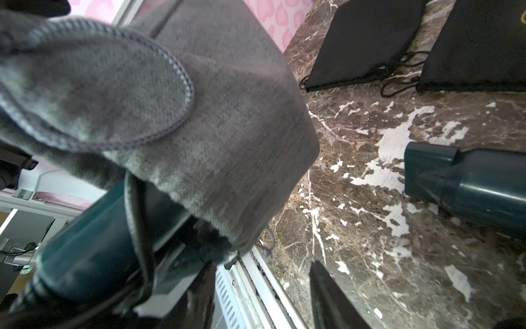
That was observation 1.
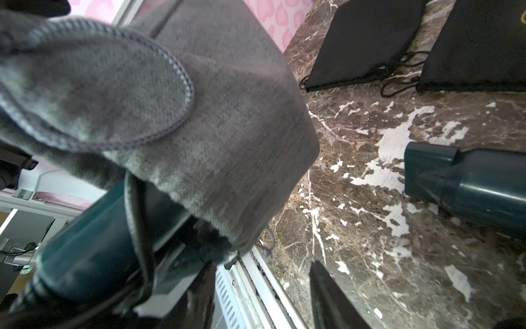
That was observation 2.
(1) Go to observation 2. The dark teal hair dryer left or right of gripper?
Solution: Right.
